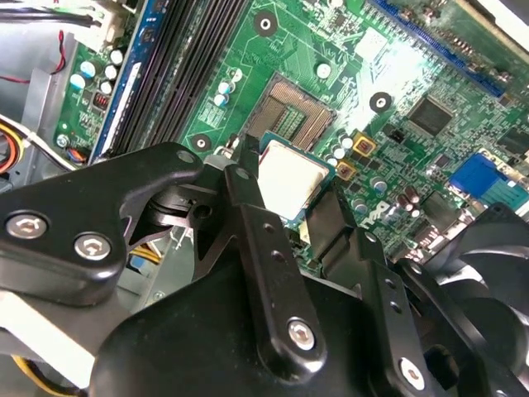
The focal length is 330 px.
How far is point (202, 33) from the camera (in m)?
0.166
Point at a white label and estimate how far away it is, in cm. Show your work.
Location: (374, 41)
Endpoints: (361, 39), (379, 52)
Span in the image = sqrt((379 - 361)**2 + (52 - 39)**2) = 22 px
Actual span ~ 1.2 cm
Depth = focal length * actual span / span in the image = 330 * 1.2 / 22 = 18.0 cm
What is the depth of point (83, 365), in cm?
5.6
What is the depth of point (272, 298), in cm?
6.7
